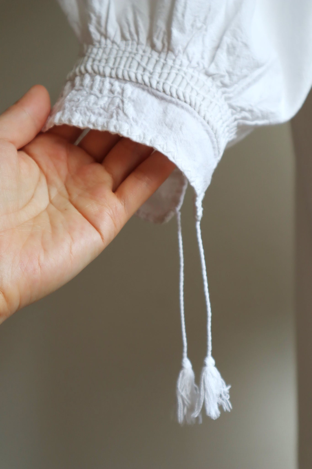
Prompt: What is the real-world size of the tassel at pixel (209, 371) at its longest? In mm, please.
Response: close to 127 mm

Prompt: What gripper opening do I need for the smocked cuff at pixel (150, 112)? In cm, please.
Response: Maybe 9.3 cm.

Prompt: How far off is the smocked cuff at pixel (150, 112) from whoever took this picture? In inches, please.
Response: Roughly 11.7 in.

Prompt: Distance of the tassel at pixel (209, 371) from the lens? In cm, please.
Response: Approximately 32.2 cm.

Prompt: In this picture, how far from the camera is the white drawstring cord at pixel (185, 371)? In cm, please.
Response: Around 34.4 cm.

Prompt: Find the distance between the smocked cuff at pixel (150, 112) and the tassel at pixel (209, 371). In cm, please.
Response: approx 15.0 cm

